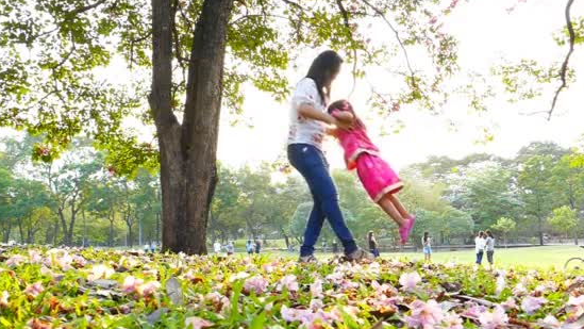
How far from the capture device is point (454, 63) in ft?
34.4

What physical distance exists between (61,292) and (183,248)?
12.6 feet

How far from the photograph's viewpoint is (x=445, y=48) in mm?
10388

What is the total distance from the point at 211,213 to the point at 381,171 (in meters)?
52.8

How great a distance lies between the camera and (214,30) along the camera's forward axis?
21.8 ft

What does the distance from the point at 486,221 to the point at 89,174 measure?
4764cm

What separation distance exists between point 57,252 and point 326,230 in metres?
52.7

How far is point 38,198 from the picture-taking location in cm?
4601

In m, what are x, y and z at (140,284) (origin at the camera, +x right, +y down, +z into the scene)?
(-0.66, 0.52, 2.11)

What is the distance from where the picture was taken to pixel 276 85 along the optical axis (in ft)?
40.0

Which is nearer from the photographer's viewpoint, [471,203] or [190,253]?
[190,253]

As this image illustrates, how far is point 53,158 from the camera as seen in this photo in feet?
35.6

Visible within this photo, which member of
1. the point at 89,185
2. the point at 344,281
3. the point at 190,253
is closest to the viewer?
the point at 344,281

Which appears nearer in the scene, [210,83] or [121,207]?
[210,83]

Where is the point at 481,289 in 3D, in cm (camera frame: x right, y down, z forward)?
(110, 73, 282)

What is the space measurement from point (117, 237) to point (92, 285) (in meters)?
73.7

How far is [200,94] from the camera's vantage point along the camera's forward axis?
6444mm

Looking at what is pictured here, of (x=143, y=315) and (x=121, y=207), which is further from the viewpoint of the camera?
(x=121, y=207)

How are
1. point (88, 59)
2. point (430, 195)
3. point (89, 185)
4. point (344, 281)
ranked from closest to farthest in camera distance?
point (344, 281)
point (88, 59)
point (89, 185)
point (430, 195)

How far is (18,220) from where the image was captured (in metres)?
47.8

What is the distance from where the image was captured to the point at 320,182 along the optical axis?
4558 millimetres

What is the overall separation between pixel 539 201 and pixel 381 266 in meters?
61.6

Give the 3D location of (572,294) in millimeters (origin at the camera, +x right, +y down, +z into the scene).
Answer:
(1604, 741, 2753)
